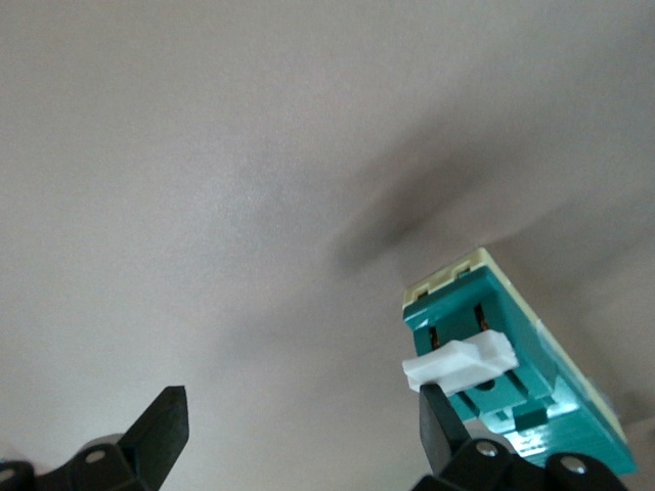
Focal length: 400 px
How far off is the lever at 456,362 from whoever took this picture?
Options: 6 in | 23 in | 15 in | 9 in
6 in

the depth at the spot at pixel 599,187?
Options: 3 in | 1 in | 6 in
6 in

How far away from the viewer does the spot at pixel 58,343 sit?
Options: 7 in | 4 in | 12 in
12 in

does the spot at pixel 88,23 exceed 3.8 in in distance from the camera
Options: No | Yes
Yes

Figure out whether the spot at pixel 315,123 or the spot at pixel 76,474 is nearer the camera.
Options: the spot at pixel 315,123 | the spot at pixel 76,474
the spot at pixel 76,474

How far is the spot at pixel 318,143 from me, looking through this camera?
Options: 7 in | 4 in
7 in

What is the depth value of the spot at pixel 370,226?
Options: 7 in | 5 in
7 in

